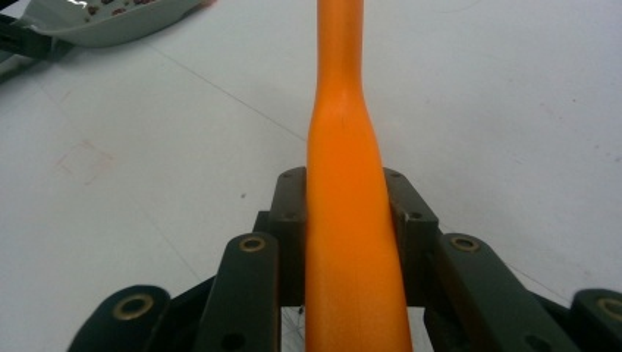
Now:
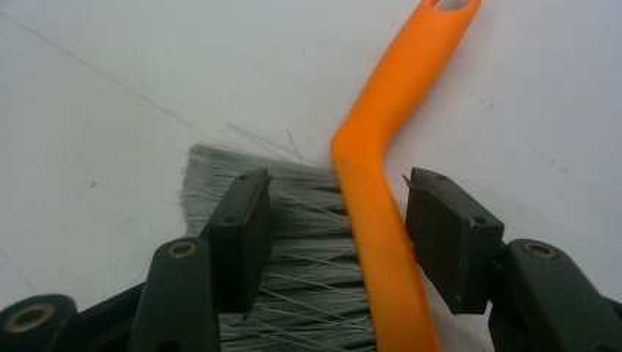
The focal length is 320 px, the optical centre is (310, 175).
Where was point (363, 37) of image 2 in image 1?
[482, 90]
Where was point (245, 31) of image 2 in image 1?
[372, 79]
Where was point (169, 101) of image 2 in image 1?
[307, 132]
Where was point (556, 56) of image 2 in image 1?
out of view
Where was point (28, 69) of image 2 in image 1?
[185, 98]
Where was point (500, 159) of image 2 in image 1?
out of view
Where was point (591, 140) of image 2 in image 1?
out of view
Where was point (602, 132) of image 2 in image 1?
out of view
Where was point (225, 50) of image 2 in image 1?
hidden
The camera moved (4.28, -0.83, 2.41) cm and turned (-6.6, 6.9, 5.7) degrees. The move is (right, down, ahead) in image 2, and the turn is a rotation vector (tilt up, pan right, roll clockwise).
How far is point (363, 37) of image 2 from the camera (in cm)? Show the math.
In image 1: (482, 90)
Lens distortion: small
Corrected for the turn = (482, 90) rotated by (6.6, -6.9, -5.7) degrees = (430, 40)
Disparity in x = 430 - 363 = 67 px
Pixels from centre = 430 - 310 = 120 px
Depth = (focal length × move right - pixels from centre × move ahead) / disparity = (320 × 4.28 - 120 × 2.41) / 67 = (1369.6 - 289.2) / 67 = 1080.4 / 67 = 16.1 cm
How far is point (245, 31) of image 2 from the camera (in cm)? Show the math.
In image 1: (372, 79)
Lens distortion: small
Corrected for the turn = (372, 79) rotated by (6.6, -6.9, -5.7) degrees = (323, 35)
Disparity in x = 323 - 245 = 78 px
Pixels from centre = 323 - 310 = 13 px
Depth = (focal length × move right - pixels from centre × move ahead) / disparity = (320 × 4.28 - 13 × 2.41) / 78 = (1369.6 - 31.33) / 78 = 1338.27 / 78 = 17.2 cm
